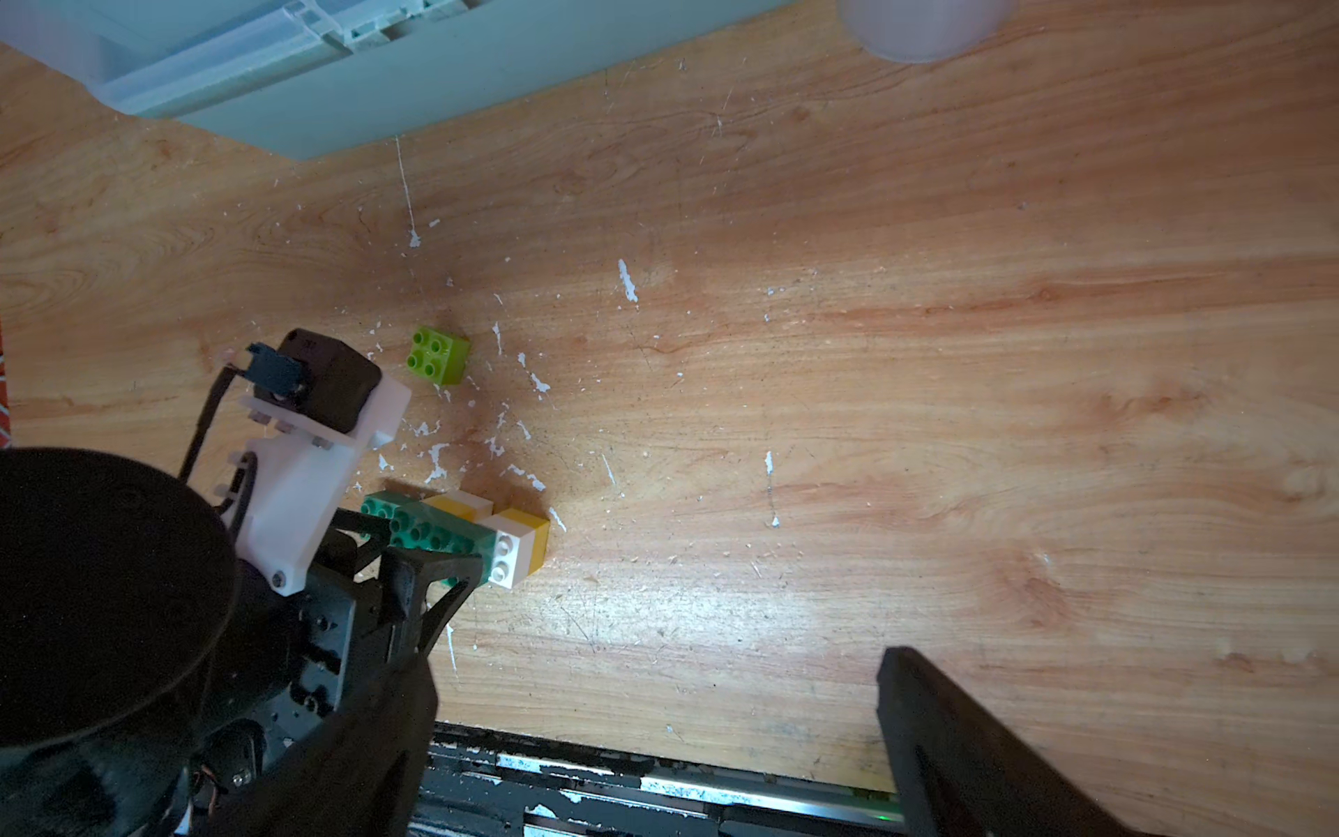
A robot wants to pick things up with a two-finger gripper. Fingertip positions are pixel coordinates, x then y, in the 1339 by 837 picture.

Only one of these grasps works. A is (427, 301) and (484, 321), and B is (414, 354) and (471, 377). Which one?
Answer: B

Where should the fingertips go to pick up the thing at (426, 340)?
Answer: [[409, 335], [481, 382]]

